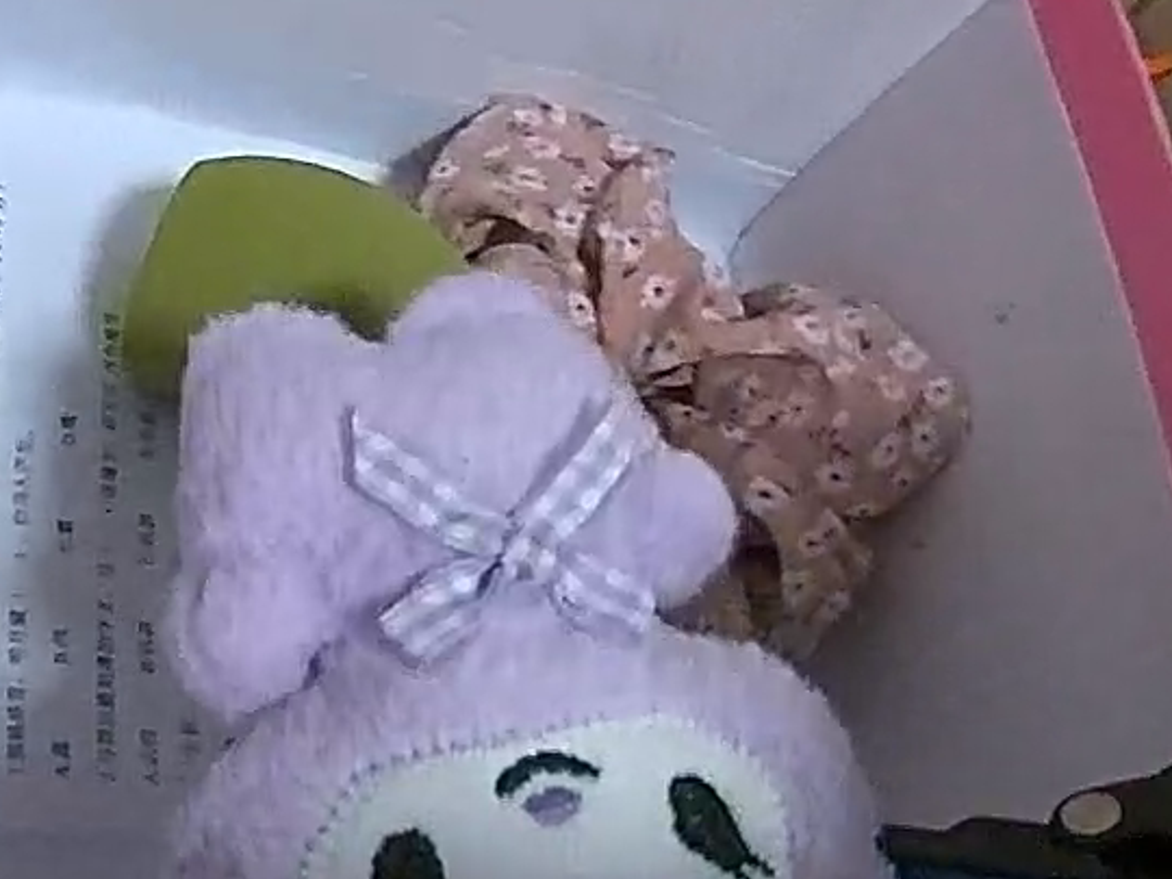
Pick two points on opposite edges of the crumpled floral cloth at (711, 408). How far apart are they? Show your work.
True size ~ 9.2 cm
Opposite edges: (413, 193), (880, 530)
Size in the image = sqrt((880 - 413)**2 + (530 - 193)**2) = 576 px
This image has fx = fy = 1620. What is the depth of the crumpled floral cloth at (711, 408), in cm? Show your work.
Depth = focal length * true size / size in the image = 1620 * 9.2 / 576 = 25.9 cm
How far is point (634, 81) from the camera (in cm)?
26.7
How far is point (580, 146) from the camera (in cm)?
26.3
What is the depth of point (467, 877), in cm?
15.2
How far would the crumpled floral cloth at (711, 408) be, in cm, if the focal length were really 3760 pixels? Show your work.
Depth = focal length * true size / size in the image = 3760 * 9.2 / 576 = 60.1 cm
